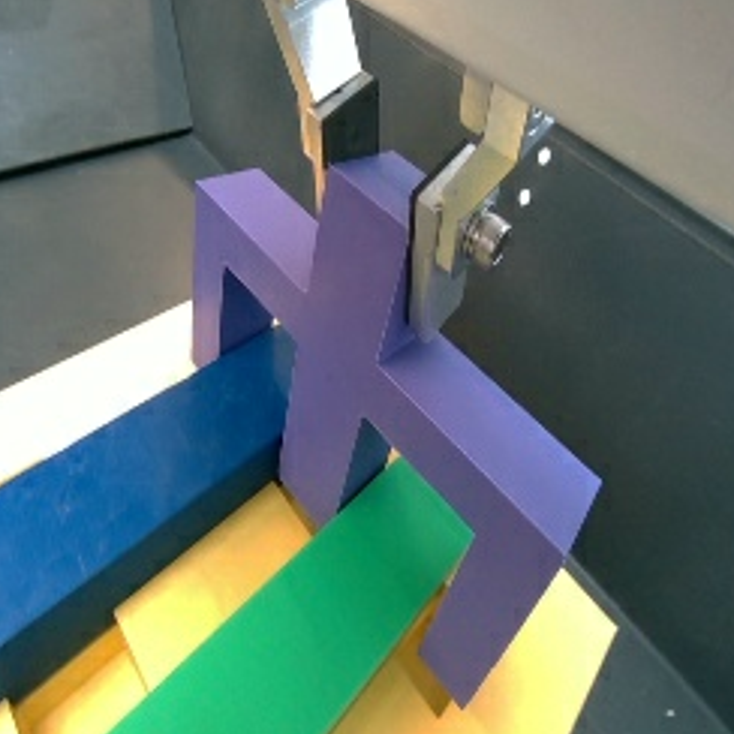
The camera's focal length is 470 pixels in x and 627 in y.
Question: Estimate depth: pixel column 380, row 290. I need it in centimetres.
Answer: Its depth is about 13.2 cm.

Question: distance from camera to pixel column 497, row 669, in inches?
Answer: Somewhere near 7.1 in.

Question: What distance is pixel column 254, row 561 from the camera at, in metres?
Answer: 0.183 m.

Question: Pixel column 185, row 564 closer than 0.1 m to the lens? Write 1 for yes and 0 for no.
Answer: 0

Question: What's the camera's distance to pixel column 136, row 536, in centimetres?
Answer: 15.3 cm or so.

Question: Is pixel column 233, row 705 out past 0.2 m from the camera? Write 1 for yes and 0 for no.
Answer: 0

